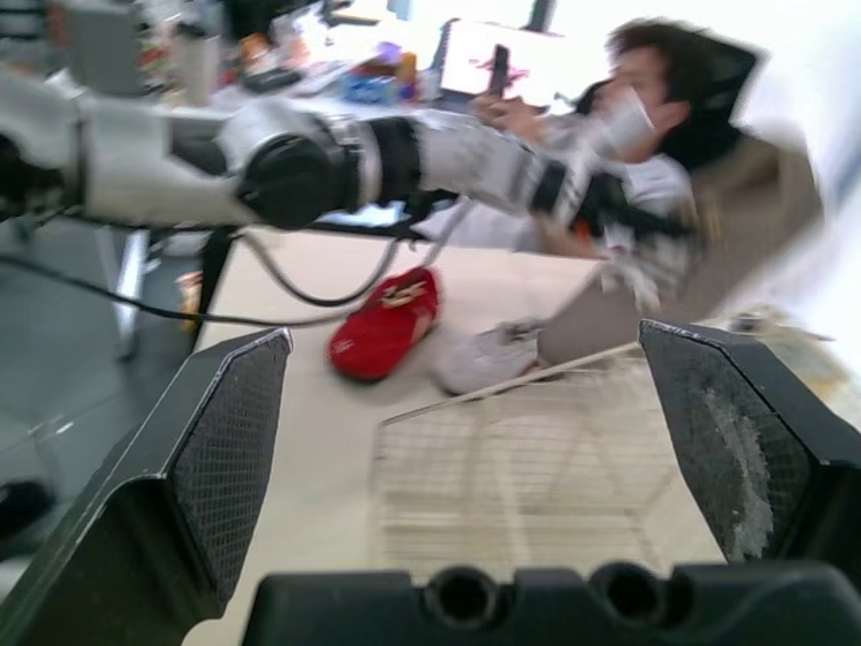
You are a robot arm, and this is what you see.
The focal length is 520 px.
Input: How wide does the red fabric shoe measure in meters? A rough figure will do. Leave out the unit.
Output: 0.07
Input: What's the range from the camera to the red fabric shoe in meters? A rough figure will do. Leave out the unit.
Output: 0.50
